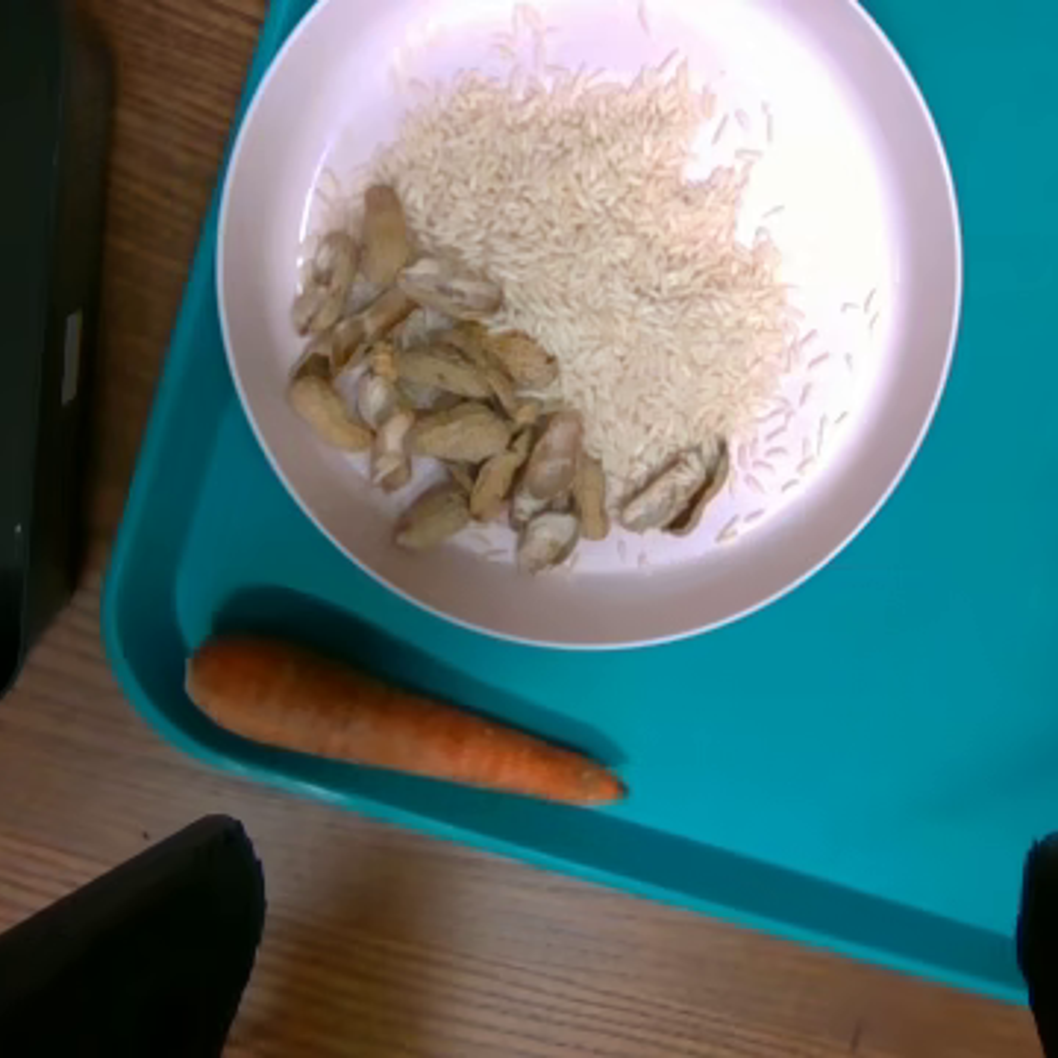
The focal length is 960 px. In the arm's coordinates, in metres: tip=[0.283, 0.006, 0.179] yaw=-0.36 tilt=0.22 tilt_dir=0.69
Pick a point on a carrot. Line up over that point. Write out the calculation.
Carrot: pixel (277, 695)
Spot straight below the gripper: (572, 487)
Offset right in the image ≈ -0.080 m
Offset up in the image ≈ -0.055 m
Image right, in the arm's axes = (cos(yaw), sin(yaw)) = (cos(-0.36), sin(-0.36)) = (0.936, -0.352)
Image up, in the arm's axes = (-sin(yaw), cos(yaw)) = (0.352, 0.936)
Move = offset right · image right + offset up · image up = -0.080 · (0.936, -0.352) + (-0.055) · (0.352, 0.936) = (-0.094, -0.023) m
New position = tip + move = (0.283, 0.006) + (-0.094, -0.023) = (0.189, -0.017) m
Distance to move = √((-0.094)² + (-0.023)²) = 0.097 m
Lined up before moving (within 0.02 m)? 0.097 ≥ 0.02, so no
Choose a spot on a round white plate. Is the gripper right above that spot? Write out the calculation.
Round white plate: pixel (800, 72)
Spot straight below the gripper: (572, 487)
Offset right in the image ≈ 0.058 m
Offset up in the image ≈ 0.106 m
Image right, in the arm's axes = (cos(yaw), sin(yaw)) = (cos(-0.36), sin(-0.36)) = (0.936, -0.352)
Image up, in the arm's axes = (-sin(yaw), cos(yaw)) = (0.352, 0.936)
Move = offset right · image right + offset up · image up = 0.058 · (0.936, -0.352) + 0.106 · (0.352, 0.936) = (0.092, 0.079) m
New position = tip + move = (0.283, 0.006) + (0.092, 0.079) = (0.375, 0.085) m
Distance to move = √(0.092² + 0.079²) = 0.121 m
Lined up (within 0.02 m)? 0.121 ≥ 0.02, so no
